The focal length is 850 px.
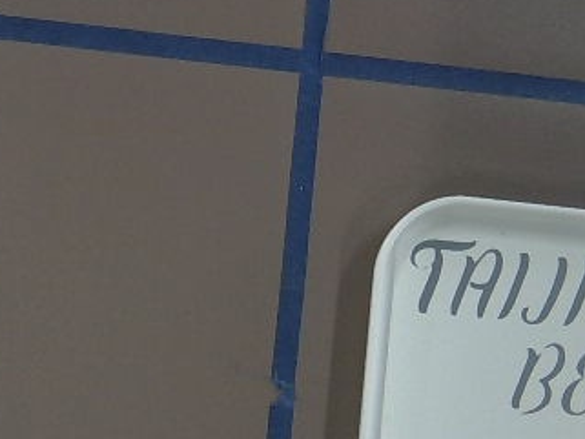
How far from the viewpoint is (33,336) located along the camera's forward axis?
0.329m

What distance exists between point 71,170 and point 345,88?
117 millimetres

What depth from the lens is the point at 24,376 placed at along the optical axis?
32.8 centimetres

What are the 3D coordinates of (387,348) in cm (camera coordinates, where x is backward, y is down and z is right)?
(-35.0, 5.3, 3.8)

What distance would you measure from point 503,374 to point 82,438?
0.174m

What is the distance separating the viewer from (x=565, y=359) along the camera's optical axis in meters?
0.364

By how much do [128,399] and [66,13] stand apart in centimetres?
15.8

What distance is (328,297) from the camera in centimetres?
35.0

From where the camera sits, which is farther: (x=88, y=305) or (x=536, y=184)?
(x=536, y=184)

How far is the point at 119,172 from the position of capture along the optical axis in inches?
13.32

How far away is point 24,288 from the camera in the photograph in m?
0.329

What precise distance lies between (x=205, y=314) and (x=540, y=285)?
14.0 cm

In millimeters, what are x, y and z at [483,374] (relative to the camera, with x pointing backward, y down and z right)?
(-357, 64, 78)

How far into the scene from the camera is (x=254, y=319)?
1.130 ft

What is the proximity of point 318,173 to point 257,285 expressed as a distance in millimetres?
52

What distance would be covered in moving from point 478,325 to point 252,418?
101 millimetres

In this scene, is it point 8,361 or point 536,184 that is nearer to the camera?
point 8,361

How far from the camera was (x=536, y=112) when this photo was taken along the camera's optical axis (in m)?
0.370

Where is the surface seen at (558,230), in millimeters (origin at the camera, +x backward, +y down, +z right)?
(-366, 5, 110)

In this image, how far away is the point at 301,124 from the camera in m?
0.352

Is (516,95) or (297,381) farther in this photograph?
(516,95)
